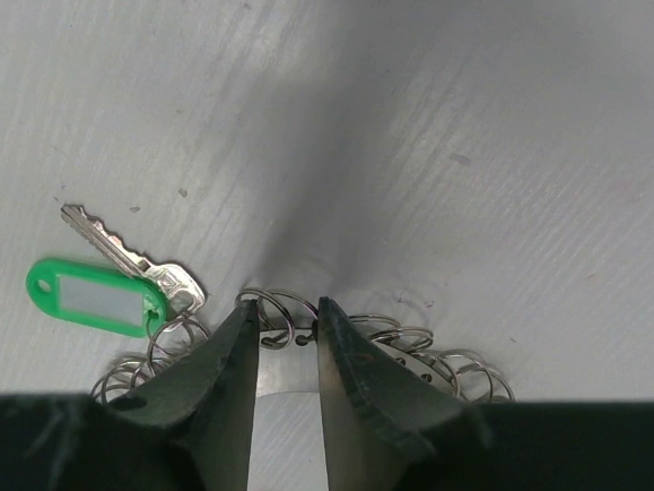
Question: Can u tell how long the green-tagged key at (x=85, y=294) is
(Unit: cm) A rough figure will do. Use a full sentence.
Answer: Based on the photo, the length of the green-tagged key at (x=85, y=294) is estimated at 5 centimeters.

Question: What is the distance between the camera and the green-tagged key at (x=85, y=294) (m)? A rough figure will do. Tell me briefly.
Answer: The depth of the green-tagged key at (x=85, y=294) is 0.16 meters.

